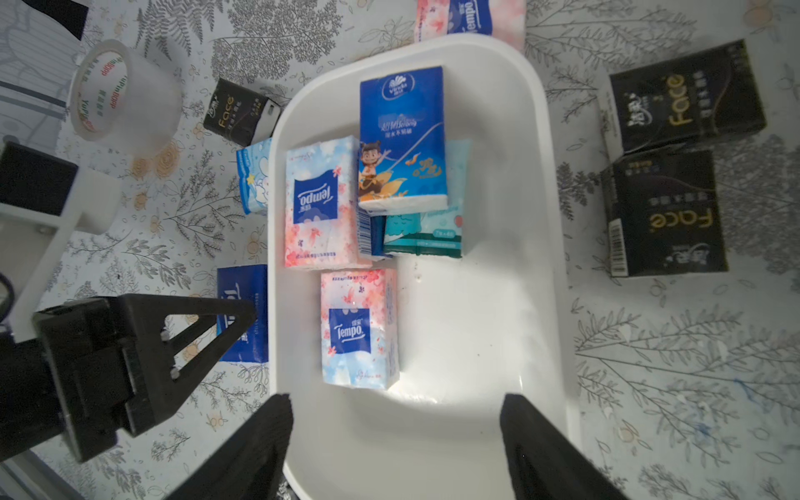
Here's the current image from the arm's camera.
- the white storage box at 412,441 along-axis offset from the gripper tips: 0.060 metres
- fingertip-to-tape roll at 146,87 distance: 0.366 metres
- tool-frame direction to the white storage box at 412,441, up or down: Down
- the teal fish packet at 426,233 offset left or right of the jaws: Right: 0.018 metres
